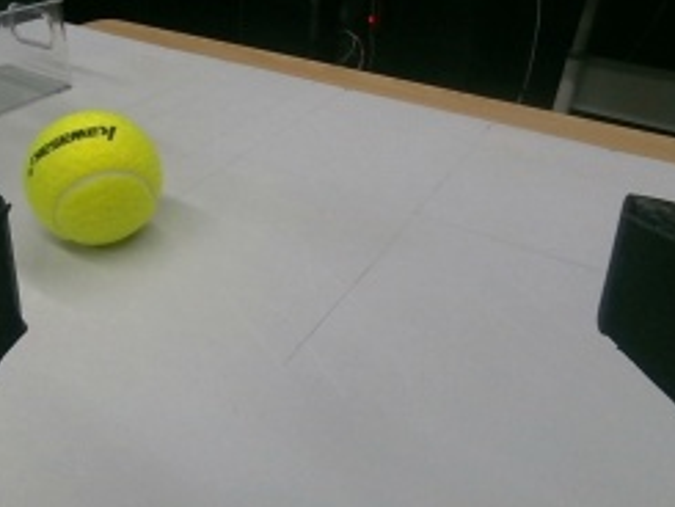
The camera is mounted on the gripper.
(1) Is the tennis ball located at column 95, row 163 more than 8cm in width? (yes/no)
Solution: No
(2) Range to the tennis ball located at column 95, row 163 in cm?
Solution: Approximately 26.5cm
